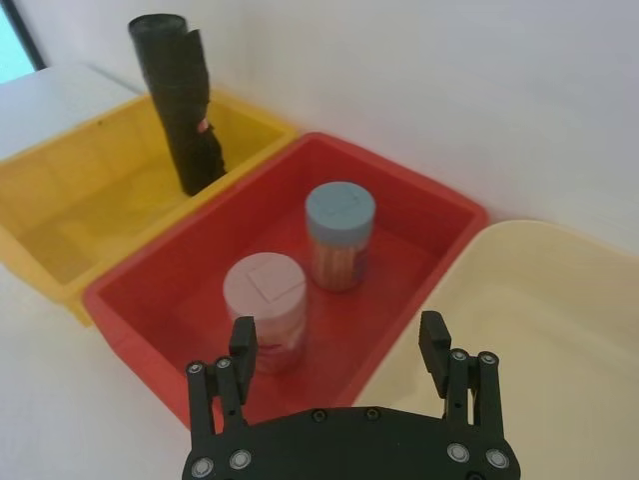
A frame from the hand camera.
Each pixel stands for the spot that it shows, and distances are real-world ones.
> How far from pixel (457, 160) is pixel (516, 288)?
11.5 centimeters
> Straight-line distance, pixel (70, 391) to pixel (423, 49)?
35.3 centimeters
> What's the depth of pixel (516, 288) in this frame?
31.8 centimeters
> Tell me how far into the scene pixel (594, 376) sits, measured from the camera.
28.1 centimeters
